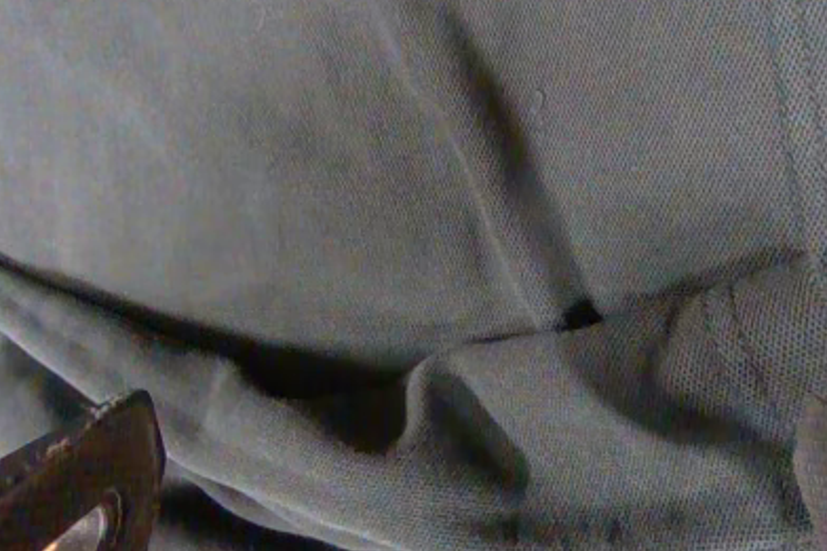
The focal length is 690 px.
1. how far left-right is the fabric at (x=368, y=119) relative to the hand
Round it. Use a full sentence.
The sideways correction needed to align the end effector with the fabric is 3 centimeters left.
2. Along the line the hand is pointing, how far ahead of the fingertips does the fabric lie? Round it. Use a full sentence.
The remaining forward travel before the fingers are even with the fabric is 8 centimeters.
